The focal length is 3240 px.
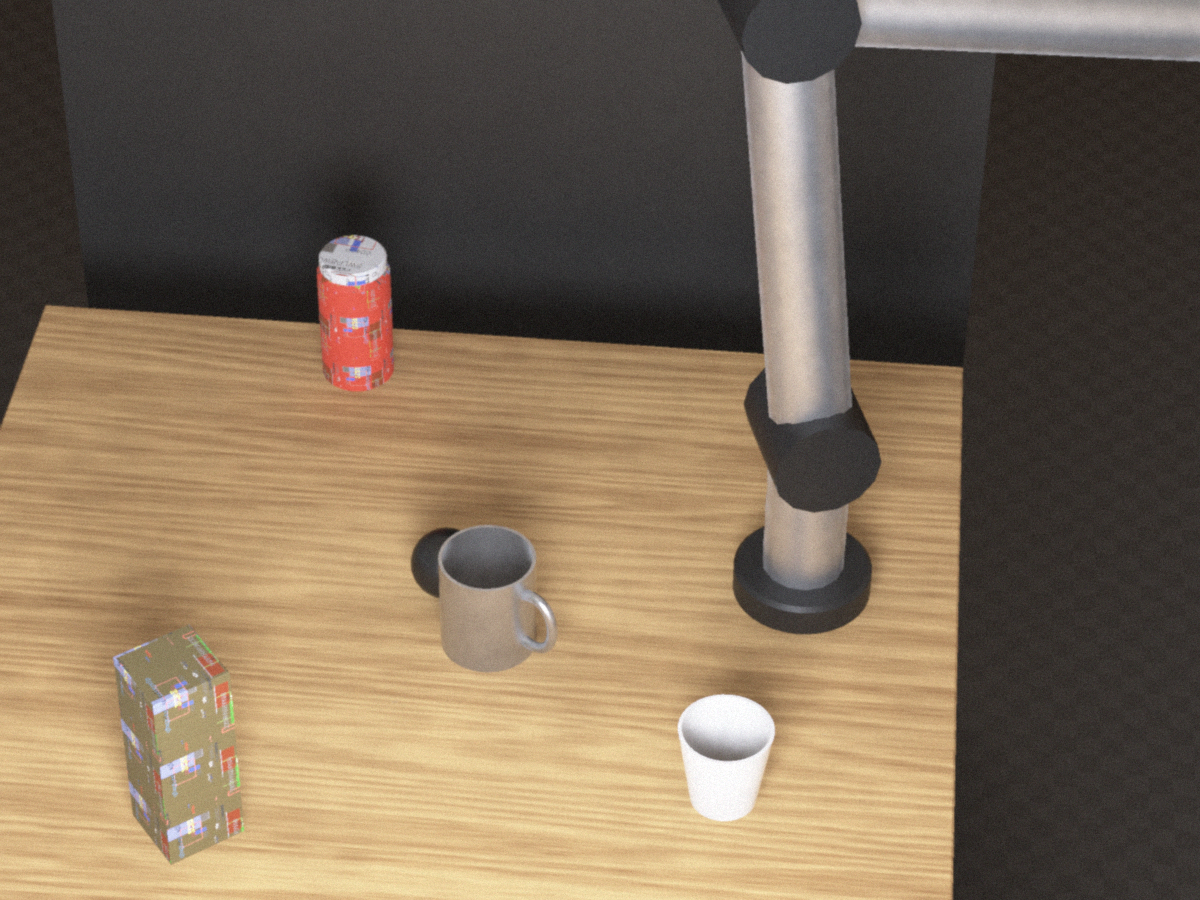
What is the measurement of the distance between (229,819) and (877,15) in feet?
2.875

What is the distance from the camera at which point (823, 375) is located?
281.6 centimetres

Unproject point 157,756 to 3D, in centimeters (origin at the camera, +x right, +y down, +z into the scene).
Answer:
(-36.7, 25.4, 268.0)

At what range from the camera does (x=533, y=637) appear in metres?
2.958

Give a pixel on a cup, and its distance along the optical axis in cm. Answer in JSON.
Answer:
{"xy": [725, 754], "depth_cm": 283.8}

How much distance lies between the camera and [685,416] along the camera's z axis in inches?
126.91

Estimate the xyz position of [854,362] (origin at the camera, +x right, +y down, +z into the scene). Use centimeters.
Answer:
(25.9, -8.9, 329.1)

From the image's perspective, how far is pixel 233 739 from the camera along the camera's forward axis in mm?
2719

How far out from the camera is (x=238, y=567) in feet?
10.005

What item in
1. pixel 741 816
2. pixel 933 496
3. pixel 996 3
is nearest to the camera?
pixel 996 3

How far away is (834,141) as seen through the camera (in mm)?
2672

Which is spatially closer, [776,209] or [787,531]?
[776,209]

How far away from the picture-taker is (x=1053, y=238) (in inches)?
178.03

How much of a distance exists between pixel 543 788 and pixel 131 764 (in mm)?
360

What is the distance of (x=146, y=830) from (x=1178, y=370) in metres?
1.956

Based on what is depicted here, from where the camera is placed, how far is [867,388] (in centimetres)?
325.9

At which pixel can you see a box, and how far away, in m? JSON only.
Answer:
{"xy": [179, 743], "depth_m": 2.683}

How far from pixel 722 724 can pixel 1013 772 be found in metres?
1.000

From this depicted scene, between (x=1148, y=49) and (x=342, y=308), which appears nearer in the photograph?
(x=1148, y=49)
